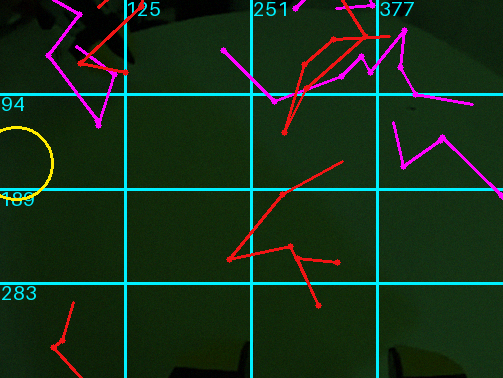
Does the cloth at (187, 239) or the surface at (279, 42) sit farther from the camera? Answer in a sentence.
It would be the surface at (279, 42).
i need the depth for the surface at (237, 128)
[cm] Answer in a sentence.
It's roughly 27.6 cm from the lens.
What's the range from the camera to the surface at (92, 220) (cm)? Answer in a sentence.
The depth is 20.2 cm.
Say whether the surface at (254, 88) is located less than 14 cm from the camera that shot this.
No
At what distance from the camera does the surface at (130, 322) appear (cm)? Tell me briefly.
Roughly 15.3 cm from the viewpoint.
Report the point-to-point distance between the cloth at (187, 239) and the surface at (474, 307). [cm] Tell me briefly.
Around 21.0 cm.
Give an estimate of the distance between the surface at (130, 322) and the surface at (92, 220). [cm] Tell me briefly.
Around 8.7 cm.
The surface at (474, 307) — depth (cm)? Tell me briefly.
Roughly 15.4 cm.
